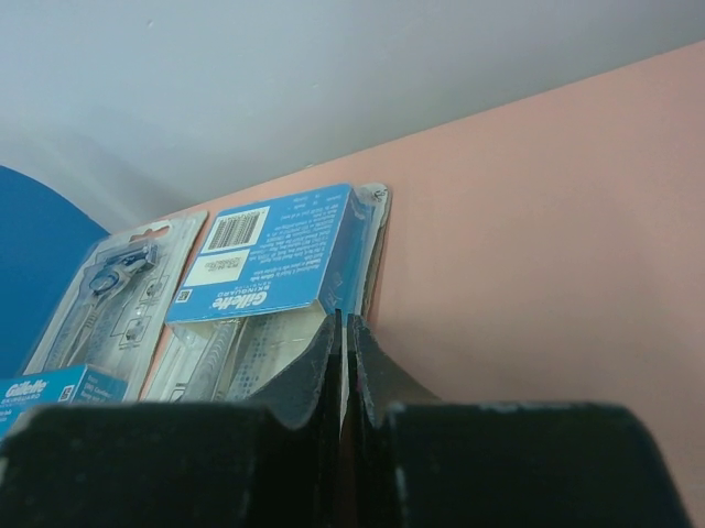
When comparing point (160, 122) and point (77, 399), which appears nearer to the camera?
point (77, 399)

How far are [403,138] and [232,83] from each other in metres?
0.102

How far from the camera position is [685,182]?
0.141 metres

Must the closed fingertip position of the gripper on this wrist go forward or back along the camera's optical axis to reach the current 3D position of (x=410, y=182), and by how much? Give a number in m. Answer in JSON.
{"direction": "forward", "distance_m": 0.052}

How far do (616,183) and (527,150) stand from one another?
0.040 meters

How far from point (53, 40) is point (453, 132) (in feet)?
0.736

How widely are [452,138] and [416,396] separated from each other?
0.159 meters

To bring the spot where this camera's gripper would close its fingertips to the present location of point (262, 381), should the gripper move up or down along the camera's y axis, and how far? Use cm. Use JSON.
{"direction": "down", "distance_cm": 2.2}

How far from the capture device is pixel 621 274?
131mm

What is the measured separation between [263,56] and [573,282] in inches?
7.44

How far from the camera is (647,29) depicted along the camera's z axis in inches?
7.66

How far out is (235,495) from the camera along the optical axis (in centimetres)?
3.0

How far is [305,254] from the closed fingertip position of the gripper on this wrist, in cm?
3.6

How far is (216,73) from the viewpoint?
0.239 m

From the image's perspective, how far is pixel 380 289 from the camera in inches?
6.64

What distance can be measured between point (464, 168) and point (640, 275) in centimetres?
8.6

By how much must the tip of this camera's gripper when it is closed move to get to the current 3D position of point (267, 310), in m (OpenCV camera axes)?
(-0.029, -0.004, 0.010)

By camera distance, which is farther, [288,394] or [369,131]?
[369,131]

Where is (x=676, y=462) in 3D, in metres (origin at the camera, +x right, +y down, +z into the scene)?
(0.076, 0.046, 0.099)

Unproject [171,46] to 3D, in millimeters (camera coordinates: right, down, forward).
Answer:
(-97, -118, 230)

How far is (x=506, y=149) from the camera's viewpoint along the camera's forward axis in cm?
18.7

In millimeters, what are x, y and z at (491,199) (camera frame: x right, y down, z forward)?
(57, -26, 173)

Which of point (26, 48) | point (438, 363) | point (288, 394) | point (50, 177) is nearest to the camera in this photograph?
point (288, 394)

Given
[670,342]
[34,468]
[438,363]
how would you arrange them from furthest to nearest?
1. [438,363]
2. [670,342]
3. [34,468]

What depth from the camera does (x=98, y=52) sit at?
0.238m

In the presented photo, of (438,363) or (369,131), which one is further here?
(369,131)

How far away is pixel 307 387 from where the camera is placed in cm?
8.5
